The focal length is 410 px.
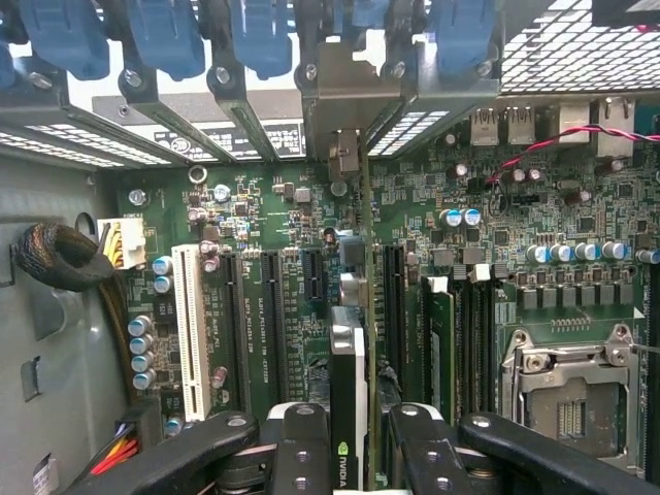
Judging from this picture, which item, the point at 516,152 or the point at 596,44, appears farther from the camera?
the point at 516,152

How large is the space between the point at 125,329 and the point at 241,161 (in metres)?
0.101

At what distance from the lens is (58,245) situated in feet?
0.481

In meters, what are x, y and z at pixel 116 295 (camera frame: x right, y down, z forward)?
(-0.104, 0.021, 0.197)

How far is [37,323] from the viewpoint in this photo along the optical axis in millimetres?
150

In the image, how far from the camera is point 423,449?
8.8 centimetres

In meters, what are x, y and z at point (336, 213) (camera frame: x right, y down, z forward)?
(0.004, -0.019, 0.205)

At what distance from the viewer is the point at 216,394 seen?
208 millimetres

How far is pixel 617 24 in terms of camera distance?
0.261ft

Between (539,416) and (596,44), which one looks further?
(539,416)

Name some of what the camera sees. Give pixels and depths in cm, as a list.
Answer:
- motherboard (279, 221): 20.4 cm
- gpu (350, 361): 14.2 cm

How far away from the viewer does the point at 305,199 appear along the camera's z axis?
0.665 ft

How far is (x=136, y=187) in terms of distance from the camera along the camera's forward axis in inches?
7.84

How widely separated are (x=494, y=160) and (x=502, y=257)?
0.050 meters

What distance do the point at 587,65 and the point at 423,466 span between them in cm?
13.9

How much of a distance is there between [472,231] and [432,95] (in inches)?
4.90

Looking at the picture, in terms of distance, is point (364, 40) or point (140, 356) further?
point (140, 356)

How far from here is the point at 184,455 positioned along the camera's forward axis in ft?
0.275
